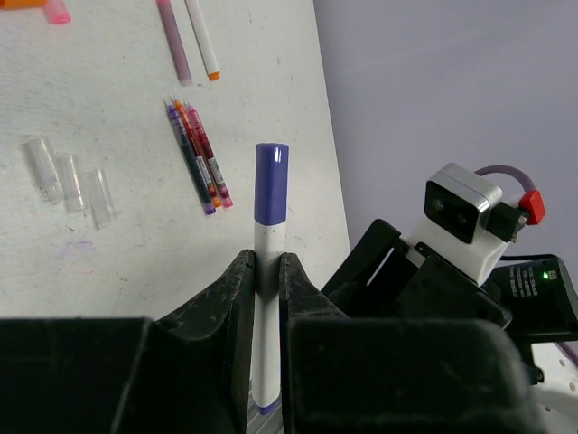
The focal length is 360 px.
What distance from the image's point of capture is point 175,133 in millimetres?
350

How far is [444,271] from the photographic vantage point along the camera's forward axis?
240 mm

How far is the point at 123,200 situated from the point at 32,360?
0.28 m

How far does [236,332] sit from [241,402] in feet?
0.09

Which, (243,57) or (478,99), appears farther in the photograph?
(478,99)

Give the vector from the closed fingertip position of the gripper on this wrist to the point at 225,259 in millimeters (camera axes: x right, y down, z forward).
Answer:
(-58, 26, 248)

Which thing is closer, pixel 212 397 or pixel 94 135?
pixel 212 397

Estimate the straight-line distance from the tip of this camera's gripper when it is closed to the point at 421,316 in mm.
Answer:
144

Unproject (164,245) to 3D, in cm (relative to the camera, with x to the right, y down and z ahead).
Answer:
(-10.7, 2.3, 32.4)

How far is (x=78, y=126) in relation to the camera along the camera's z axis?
0.864 feet

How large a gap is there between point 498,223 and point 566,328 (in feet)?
0.34

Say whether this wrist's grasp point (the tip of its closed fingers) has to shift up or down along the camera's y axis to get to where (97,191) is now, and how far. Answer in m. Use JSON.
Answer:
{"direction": "up", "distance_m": 0.039}

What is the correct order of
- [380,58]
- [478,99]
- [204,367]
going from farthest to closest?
1. [380,58]
2. [478,99]
3. [204,367]

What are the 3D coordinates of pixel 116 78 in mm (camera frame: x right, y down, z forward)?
(-140, -120, 298)

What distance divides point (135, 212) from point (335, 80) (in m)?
0.61

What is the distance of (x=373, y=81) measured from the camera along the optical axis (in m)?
0.74

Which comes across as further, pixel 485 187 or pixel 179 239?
pixel 179 239

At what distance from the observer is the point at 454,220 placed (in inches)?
9.23

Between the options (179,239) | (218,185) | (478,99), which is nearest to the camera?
(179,239)

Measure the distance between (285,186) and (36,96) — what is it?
0.21m

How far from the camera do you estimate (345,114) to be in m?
0.77

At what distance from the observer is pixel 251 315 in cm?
12.6

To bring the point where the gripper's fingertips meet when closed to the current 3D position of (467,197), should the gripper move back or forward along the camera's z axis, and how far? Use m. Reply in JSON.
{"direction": "forward", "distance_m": 0.067}

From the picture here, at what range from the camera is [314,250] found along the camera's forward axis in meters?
0.61

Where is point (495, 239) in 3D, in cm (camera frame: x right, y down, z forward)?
(14.0, 1.2, 23.0)

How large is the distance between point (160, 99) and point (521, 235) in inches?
25.94

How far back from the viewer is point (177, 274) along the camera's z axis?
1.094 ft
